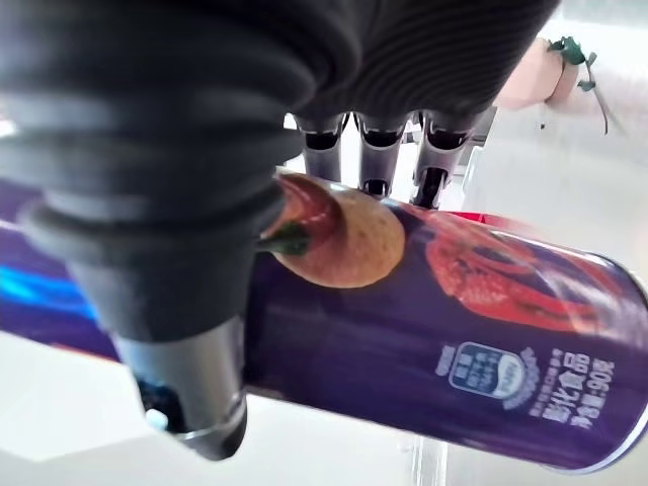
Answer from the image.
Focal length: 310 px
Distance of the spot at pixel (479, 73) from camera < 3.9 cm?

No

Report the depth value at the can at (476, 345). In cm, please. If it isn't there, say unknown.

9.1 cm

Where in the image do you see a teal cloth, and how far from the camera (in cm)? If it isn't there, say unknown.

unknown

